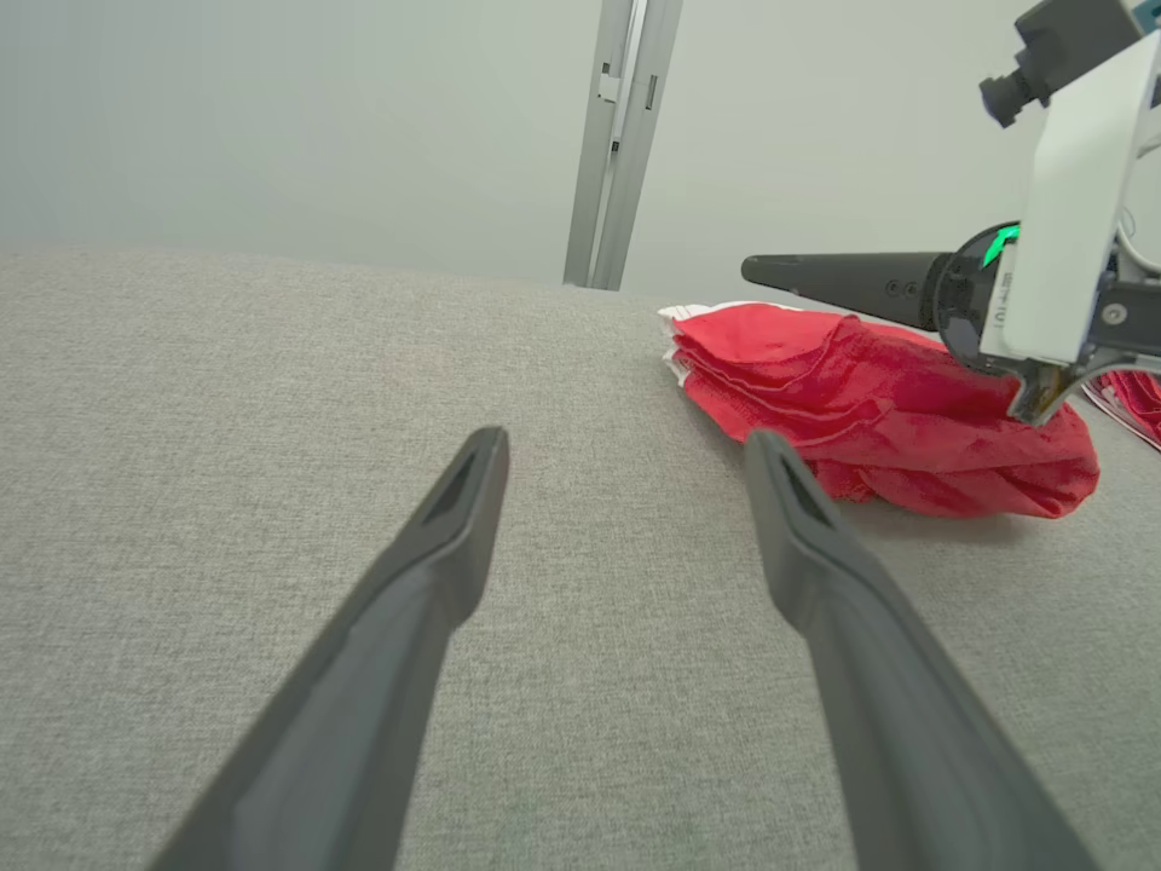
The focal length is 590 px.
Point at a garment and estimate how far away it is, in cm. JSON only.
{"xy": [874, 413], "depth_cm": 26.4}
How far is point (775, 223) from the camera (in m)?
0.782
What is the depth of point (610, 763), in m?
0.179
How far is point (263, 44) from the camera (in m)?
0.587
